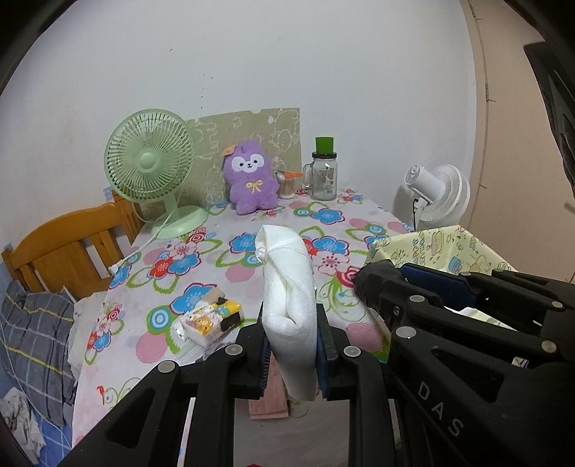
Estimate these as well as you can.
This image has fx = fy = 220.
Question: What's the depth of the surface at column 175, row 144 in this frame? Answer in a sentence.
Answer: Along the camera's viewing axis, the surface at column 175, row 144 is 39.1 centimeters out.

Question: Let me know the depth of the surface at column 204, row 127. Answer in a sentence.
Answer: The distance between the lens and the surface at column 204, row 127 is 56.0 centimeters.

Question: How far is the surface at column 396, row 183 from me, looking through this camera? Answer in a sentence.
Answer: The depth of the surface at column 396, row 183 is 86.8 centimeters.

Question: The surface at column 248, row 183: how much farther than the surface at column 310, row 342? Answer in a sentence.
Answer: Relative to the surface at column 310, row 342, the surface at column 248, row 183 is further back by 49.0 centimeters.

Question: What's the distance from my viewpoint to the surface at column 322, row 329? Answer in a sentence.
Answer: The distance from the camera to the surface at column 322, row 329 is 9.0 centimeters.

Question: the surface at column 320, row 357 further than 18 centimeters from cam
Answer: No.

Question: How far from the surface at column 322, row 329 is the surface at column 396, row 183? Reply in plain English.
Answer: Straight-line distance, the surface at column 396, row 183 to the surface at column 322, row 329: 96.4 centimeters.

